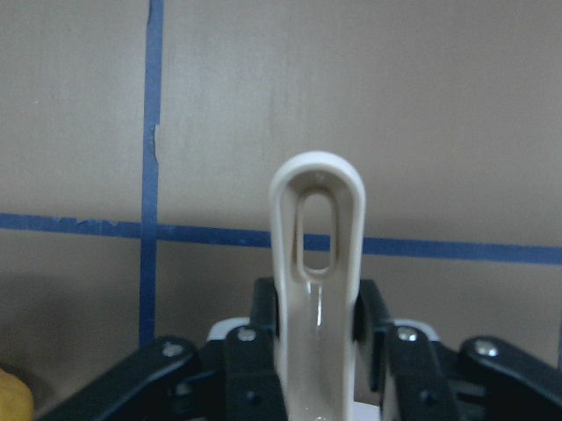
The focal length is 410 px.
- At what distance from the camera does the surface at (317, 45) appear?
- It's roughly 232 mm from the lens.
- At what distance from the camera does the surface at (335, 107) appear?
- It's roughly 231 mm from the lens.
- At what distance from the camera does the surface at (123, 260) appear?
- It's roughly 246 mm from the lens.
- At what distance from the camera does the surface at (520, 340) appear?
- It's roughly 219 mm from the lens.
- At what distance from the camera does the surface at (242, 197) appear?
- It's roughly 237 mm from the lens.
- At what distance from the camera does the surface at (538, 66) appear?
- It's roughly 217 mm from the lens.
